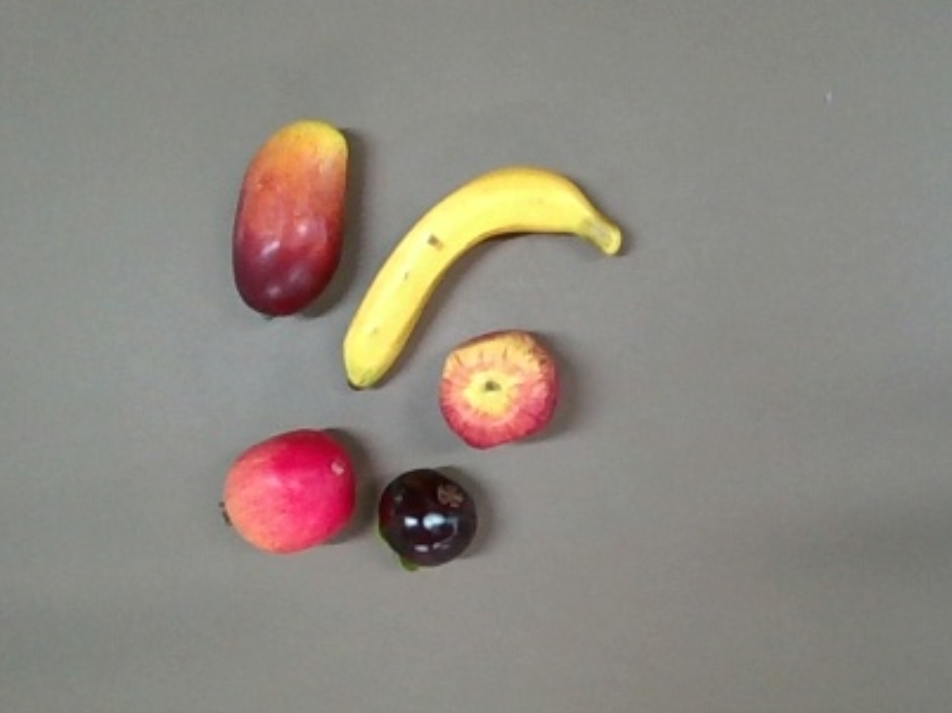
Operator: If the robot pushed the banana located at (517, 197) sideways toward the rosy red fruit located at (292, 491), would it push to the right or left, as seen by the camera?
Robot: Left
Operator: Moving the center of a region of interest from the rosy red fruit located at (292, 491) over to the banana located at (517, 197), is the horizontal move to the left or right?
Robot: Right
